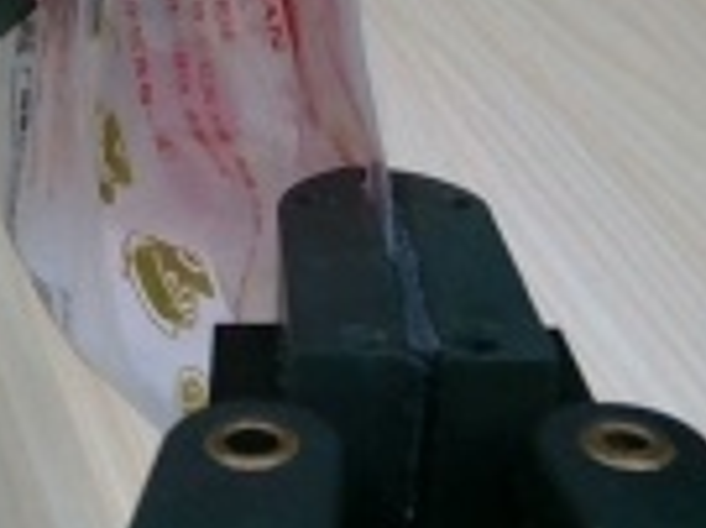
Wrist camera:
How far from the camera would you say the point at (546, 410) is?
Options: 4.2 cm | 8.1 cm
8.1 cm

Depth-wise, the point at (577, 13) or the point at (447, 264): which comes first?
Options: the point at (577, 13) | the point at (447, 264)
the point at (447, 264)

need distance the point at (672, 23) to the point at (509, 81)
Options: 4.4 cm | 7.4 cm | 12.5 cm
7.4 cm

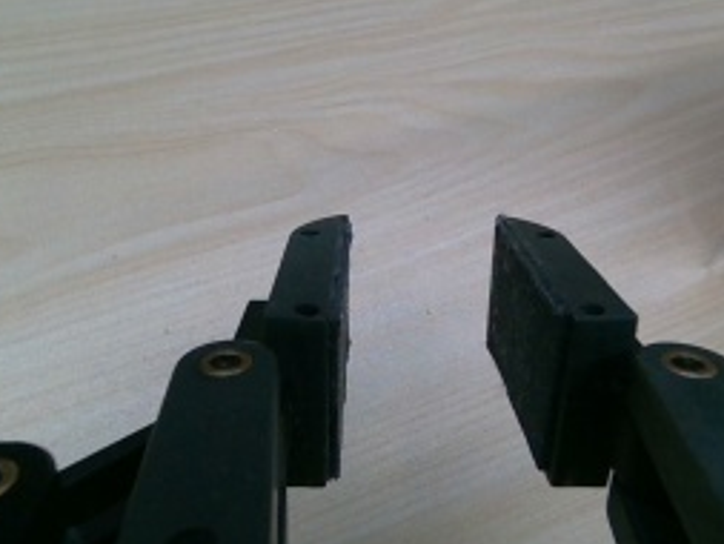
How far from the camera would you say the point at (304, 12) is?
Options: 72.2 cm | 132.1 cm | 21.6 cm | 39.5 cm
21.6 cm

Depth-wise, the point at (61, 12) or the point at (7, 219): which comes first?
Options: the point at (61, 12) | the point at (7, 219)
the point at (7, 219)

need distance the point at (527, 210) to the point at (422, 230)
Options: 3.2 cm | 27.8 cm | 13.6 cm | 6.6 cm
3.2 cm

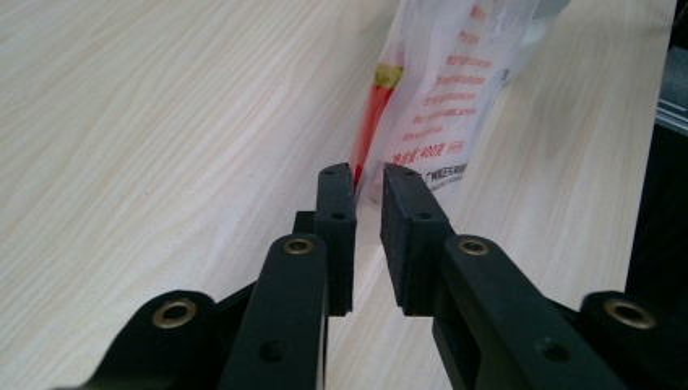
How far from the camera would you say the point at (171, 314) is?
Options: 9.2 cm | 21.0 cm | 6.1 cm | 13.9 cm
6.1 cm

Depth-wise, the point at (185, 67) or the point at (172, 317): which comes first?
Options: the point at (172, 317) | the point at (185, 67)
the point at (172, 317)

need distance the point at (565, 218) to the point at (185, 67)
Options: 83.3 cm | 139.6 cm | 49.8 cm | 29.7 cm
29.7 cm

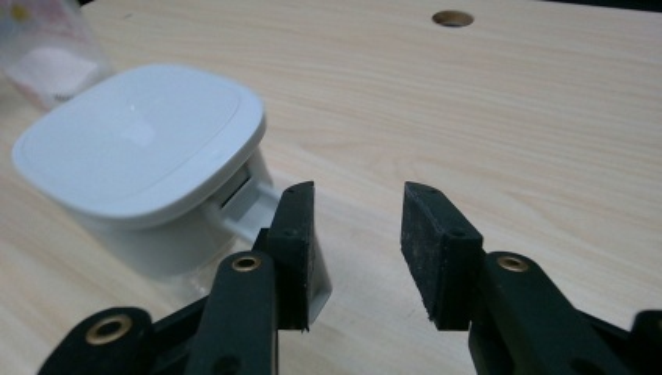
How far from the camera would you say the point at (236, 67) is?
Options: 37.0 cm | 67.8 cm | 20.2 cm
37.0 cm

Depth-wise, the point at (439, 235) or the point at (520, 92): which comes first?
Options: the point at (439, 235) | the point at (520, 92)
the point at (439, 235)

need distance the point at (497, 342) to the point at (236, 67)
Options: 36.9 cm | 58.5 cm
36.9 cm

